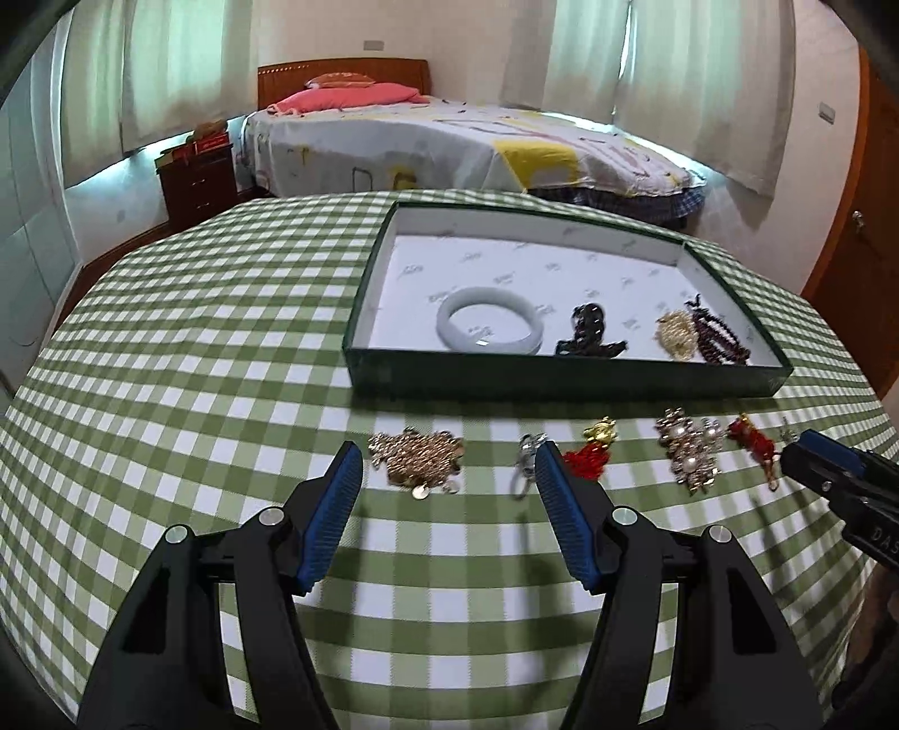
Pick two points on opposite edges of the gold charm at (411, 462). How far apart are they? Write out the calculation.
Real span ≈ 4.0 cm
Edges: (372, 459), (459, 467)
Span in the image = √((459 - 372)² + (467 - 459)²) = 87 px
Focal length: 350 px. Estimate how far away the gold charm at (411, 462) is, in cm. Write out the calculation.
Depth = focal length × real span / span in the image = 350 × 4.0 / 87 = 16.1 cm
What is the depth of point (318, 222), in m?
0.346
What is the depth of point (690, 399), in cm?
19.1
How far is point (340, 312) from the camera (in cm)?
23.1
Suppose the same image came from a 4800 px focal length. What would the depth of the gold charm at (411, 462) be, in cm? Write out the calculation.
Depth = focal length × real span / span in the image = 4800 × 4.0 / 87 = 220.7 cm
